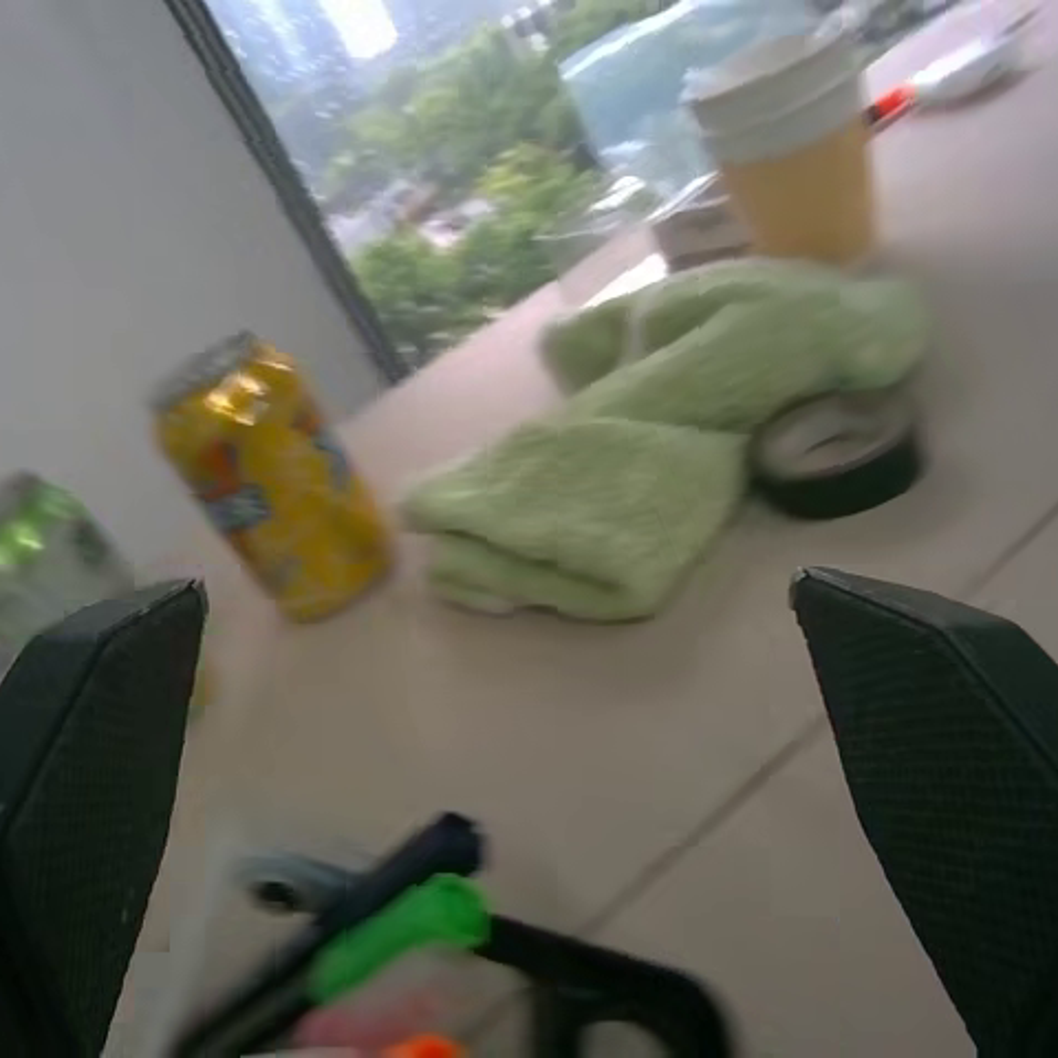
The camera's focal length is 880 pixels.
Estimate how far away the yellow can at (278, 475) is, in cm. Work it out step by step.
Actual size ≈ 5.2 cm
Edges: (212, 520), (335, 438)
Size in pixels = sqrt((335 - 212)^2 + (520 - 438)^2) = 148 px
Depth = focal length * actual size / size in pixels = 880 * 5.2 / 148 = 30.9 cm
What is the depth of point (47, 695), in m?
0.068
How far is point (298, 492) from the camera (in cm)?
30.6
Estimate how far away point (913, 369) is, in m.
0.290
